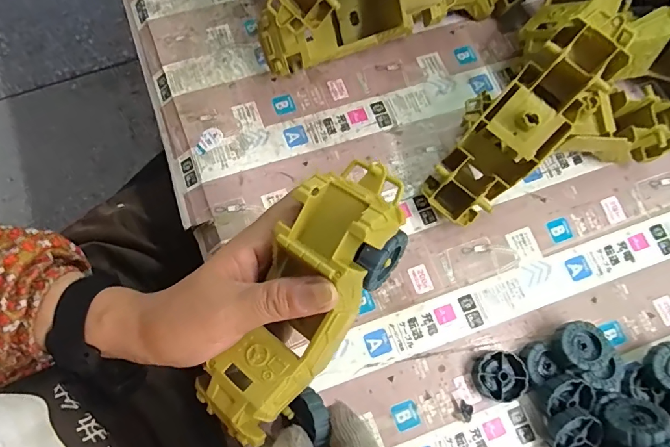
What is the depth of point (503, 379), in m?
0.334
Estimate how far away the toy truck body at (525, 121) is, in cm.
33.8
